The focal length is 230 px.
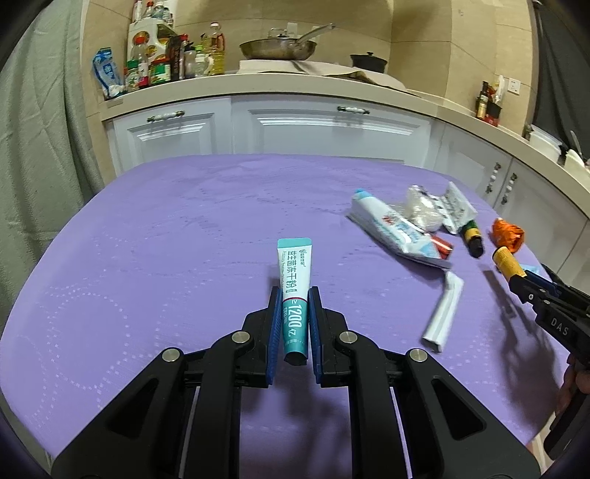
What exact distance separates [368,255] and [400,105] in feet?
2.45

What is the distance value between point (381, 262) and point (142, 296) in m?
0.22

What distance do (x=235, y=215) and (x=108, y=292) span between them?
0.541 ft

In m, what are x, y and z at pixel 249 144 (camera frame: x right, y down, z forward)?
(-0.149, -0.296, 0.672)

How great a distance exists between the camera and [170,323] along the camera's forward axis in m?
0.14

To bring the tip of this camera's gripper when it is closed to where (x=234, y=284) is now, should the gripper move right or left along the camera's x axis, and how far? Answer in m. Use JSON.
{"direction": "left", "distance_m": 0.051}

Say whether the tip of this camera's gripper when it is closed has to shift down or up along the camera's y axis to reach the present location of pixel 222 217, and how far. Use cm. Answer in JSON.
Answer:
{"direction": "up", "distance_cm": 5.9}

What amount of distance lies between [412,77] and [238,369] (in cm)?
139.3

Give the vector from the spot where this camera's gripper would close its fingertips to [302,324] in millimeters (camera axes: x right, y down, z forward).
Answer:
(3, 8, -25)

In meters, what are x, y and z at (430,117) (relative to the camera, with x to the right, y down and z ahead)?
(0.562, -0.506, 0.734)

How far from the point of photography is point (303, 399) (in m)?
0.11

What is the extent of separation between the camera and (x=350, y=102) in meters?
0.65

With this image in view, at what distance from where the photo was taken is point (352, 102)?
0.65 m

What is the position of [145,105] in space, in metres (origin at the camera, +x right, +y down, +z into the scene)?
(-0.443, -0.389, 0.471)

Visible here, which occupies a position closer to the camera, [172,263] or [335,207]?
[172,263]

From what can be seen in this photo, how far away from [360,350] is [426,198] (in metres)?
0.25

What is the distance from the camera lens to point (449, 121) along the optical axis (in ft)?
2.18

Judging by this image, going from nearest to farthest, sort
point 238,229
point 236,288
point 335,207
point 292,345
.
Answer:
point 292,345 → point 236,288 → point 238,229 → point 335,207

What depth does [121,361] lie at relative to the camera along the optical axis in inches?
4.31

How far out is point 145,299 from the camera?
0.512 ft

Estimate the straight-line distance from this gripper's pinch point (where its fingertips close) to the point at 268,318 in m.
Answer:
0.04

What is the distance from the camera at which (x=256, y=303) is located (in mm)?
167

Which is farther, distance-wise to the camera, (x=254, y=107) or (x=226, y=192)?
(x=254, y=107)

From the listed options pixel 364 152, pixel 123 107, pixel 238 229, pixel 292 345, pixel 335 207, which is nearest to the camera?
pixel 292 345

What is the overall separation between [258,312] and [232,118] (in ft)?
2.17

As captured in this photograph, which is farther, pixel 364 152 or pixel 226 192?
pixel 364 152

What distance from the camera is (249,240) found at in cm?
22.4
